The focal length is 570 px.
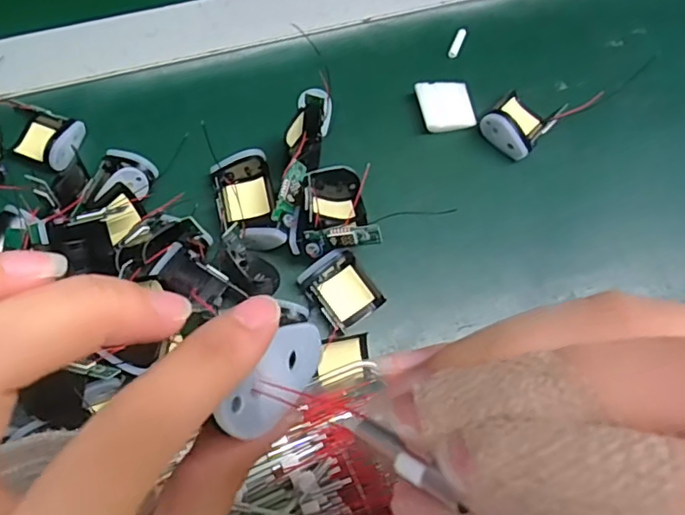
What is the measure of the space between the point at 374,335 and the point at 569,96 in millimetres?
215

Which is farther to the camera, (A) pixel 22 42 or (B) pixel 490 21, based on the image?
(B) pixel 490 21

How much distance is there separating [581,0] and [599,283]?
0.22 m

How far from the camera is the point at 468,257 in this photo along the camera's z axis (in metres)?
0.37

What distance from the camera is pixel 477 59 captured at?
42.5 cm

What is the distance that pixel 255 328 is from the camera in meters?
0.12

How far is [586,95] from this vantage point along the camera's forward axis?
1.341 ft

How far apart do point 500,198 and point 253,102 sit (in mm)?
175

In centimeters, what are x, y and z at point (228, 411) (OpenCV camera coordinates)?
(-2.5, 3.3, 12.2)

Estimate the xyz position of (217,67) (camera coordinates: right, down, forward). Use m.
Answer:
(-0.088, -0.133, 0.389)

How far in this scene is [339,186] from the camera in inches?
14.19

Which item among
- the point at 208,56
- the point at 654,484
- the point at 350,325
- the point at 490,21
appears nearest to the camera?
the point at 654,484

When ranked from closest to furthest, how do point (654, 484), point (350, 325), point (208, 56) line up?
point (654, 484) → point (350, 325) → point (208, 56)

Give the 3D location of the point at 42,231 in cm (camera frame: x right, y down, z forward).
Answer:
(-17.3, -1.5, 30.8)

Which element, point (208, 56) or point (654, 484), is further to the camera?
point (208, 56)

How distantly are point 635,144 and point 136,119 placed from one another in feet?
1.11

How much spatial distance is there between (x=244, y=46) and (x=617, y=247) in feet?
0.92

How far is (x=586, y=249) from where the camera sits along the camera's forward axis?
1.269 ft

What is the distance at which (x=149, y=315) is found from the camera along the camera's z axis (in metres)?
0.11

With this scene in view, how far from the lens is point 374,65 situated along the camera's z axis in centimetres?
40.7

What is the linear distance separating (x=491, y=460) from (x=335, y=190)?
11.39 inches

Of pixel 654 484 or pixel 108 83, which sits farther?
pixel 108 83

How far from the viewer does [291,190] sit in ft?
1.10
